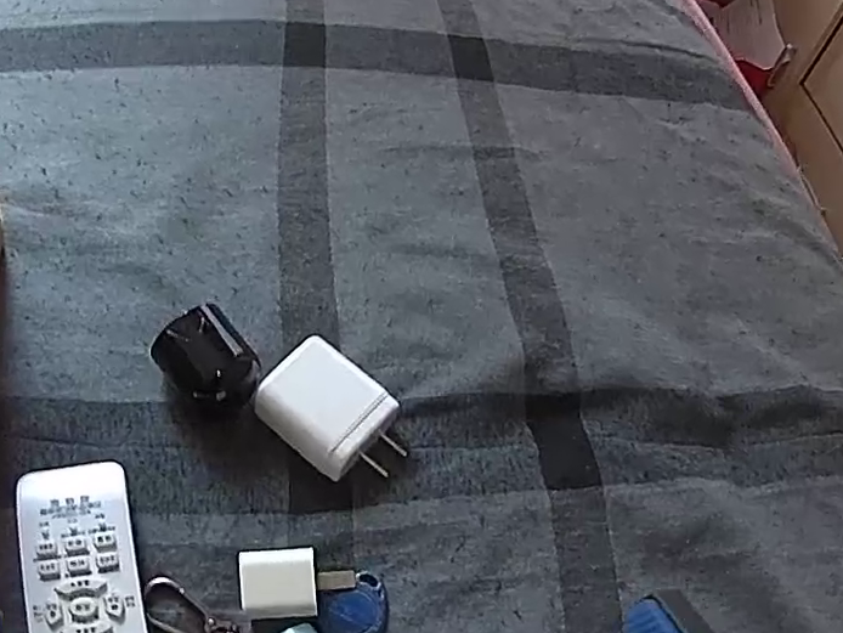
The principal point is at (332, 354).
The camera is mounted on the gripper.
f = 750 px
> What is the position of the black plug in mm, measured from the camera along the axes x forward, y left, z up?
314, 50, 13
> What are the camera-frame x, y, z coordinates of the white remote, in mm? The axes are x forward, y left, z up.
266, 87, -91
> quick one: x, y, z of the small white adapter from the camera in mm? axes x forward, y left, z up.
276, 16, -76
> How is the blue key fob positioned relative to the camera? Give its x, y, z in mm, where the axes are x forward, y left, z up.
290, -15, -91
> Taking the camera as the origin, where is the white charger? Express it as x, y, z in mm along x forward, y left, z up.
316, -4, -10
